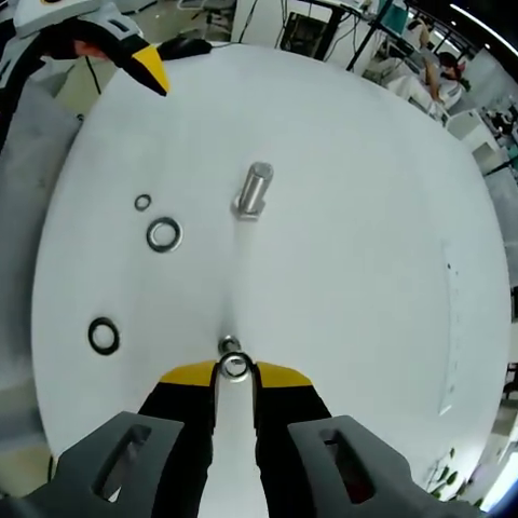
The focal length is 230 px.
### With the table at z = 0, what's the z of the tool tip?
7.1 centimeters

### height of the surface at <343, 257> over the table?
0.0 centimeters

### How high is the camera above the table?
20.6 centimeters

